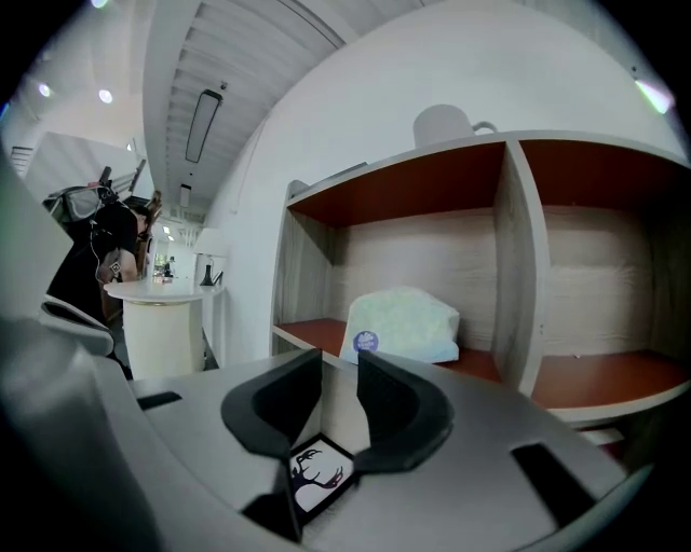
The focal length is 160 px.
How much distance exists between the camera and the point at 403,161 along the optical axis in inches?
5.45

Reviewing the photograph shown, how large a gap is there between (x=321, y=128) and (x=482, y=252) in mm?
653

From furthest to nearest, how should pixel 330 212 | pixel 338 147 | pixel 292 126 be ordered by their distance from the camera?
pixel 292 126, pixel 338 147, pixel 330 212

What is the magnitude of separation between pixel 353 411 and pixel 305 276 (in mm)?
301

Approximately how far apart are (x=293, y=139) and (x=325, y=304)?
2.557 ft

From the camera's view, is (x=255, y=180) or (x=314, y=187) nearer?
(x=314, y=187)

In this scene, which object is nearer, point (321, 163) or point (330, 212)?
point (330, 212)

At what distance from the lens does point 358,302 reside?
6.48 inches

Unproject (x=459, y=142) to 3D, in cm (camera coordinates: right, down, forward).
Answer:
(10.2, -11.6, 10.4)

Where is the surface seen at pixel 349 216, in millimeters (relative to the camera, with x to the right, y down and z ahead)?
(8, -105, 292)

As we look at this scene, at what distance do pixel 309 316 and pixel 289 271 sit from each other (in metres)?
0.098

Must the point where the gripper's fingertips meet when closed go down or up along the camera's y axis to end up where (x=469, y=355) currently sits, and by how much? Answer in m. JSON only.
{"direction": "down", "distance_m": 0.050}

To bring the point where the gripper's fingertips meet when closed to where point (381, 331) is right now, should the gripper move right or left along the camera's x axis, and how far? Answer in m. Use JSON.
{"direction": "right", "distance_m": 0.042}

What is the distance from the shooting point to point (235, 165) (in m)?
1.650

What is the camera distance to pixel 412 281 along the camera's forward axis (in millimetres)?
249

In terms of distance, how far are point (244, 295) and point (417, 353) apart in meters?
0.785

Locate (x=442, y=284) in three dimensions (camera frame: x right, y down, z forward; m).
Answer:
(0.144, 0.016, 0.221)

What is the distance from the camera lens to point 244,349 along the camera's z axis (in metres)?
0.665

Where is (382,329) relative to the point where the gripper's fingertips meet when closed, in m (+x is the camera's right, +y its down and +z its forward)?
(0.043, 0.001, 0.043)

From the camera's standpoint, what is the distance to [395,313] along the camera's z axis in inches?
6.03

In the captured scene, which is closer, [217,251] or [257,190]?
[257,190]

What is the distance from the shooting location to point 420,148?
5.01 inches

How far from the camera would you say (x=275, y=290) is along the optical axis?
0.829 feet

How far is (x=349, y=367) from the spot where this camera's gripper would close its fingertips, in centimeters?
6.1

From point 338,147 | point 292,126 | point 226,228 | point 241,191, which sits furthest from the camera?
point 226,228

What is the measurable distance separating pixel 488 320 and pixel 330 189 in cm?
27.9

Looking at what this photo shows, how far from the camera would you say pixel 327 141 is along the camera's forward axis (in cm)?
44.6
